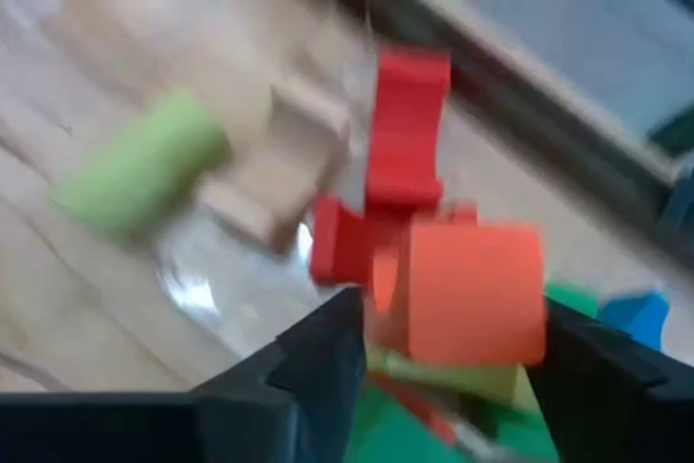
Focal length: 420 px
Relative to my fingers, the green block @ (133, 180) is on my left.
With respect to the gripper tips, the lateral displacement of the orange block @ (472, 264) is 0.2 centimetres right.
To aim directly at the orange block @ (472, 264), the end effector must shift, in its own camera frame, up.
Aligning the fingers with the green block @ (133, 180), as seen in the wrist camera, takes a vertical move of 2.1 centimetres up.
